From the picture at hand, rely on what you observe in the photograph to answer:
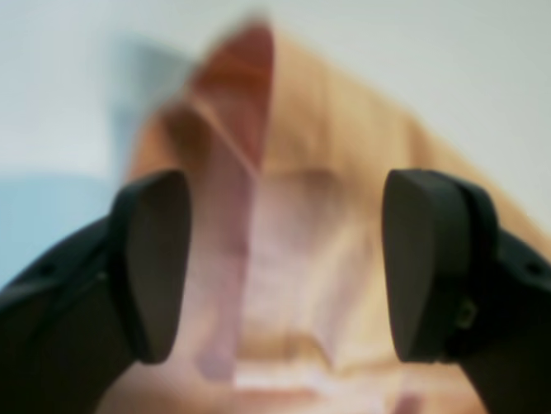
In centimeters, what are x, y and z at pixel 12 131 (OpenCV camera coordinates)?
(-8.1, -2.3, 14.3)

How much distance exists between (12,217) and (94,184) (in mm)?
25

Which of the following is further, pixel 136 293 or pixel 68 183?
pixel 68 183

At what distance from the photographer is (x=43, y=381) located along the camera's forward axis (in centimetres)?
7.0

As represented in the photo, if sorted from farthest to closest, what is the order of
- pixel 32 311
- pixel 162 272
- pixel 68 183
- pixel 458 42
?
pixel 458 42 > pixel 68 183 > pixel 162 272 > pixel 32 311

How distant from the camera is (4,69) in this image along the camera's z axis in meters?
0.146

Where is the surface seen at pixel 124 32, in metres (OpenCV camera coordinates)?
(-0.051, -0.059, 0.158)

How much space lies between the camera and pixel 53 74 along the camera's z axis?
14.9cm

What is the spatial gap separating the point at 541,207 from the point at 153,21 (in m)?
0.170

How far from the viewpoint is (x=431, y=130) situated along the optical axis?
17.8 cm

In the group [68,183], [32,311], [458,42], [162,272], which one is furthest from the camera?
[458,42]

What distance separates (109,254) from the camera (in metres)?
0.084

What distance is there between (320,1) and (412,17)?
4.0 cm

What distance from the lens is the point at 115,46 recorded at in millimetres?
156

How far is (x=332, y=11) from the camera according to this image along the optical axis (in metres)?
0.178

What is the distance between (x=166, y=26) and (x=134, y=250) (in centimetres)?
10.4

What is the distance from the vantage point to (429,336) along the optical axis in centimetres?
8.5

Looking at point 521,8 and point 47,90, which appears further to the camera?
point 521,8

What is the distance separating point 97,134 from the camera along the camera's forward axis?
5.87 inches

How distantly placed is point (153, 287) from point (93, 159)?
2.74 inches

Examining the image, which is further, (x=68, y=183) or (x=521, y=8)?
(x=521, y=8)

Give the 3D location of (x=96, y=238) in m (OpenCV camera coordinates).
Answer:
(-0.035, 0.006, 0.088)

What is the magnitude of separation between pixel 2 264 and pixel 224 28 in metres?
0.107
